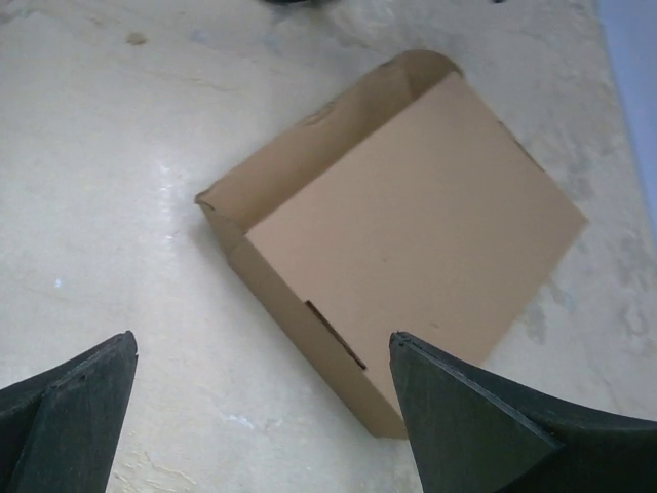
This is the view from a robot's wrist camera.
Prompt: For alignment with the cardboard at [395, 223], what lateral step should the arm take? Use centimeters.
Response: 9.7 to the right

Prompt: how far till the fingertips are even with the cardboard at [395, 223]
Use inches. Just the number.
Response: 6.4

